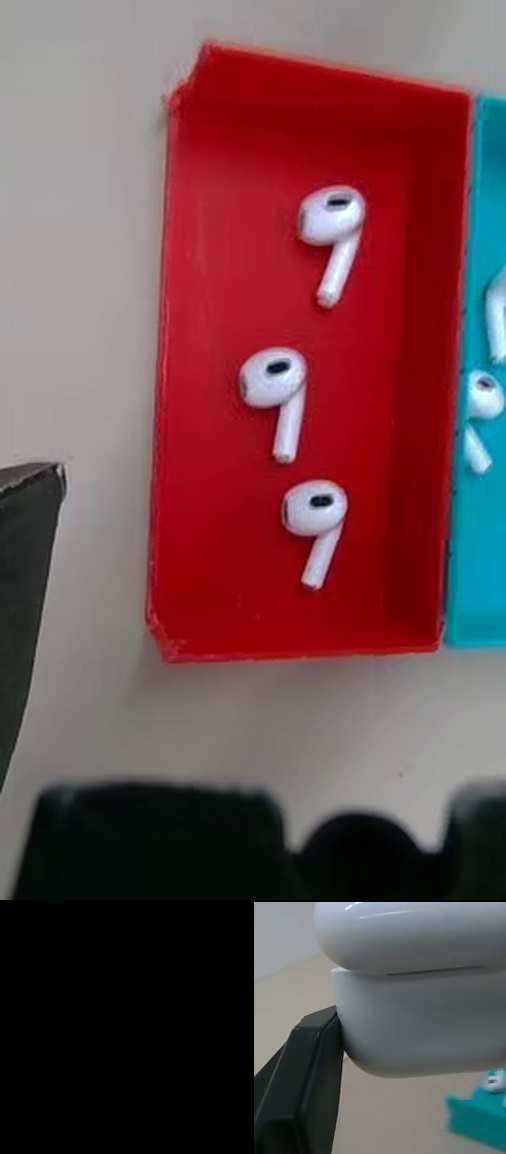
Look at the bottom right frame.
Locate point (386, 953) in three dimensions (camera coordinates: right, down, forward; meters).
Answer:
(0.001, -0.015, 0.073)

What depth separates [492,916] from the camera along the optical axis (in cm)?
6.8

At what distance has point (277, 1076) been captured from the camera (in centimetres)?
6.8

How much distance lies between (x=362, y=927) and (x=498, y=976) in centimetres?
3.2

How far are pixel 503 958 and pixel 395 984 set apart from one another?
0.024 metres

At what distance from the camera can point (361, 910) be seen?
0.070 m

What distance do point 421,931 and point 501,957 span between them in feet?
0.060

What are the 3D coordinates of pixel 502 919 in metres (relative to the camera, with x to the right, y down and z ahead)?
(0.024, -0.021, 0.068)

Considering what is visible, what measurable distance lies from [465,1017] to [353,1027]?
0.085 feet

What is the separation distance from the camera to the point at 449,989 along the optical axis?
80 mm

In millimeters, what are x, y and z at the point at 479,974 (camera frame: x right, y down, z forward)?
(22, -12, 79)

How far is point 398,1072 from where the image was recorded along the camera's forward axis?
9.0 centimetres

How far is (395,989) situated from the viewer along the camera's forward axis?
0.266 ft

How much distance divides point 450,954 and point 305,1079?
0.037 m

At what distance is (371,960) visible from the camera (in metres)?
0.074

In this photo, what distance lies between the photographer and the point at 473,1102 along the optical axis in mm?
269

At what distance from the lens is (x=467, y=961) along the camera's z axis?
7.4 cm
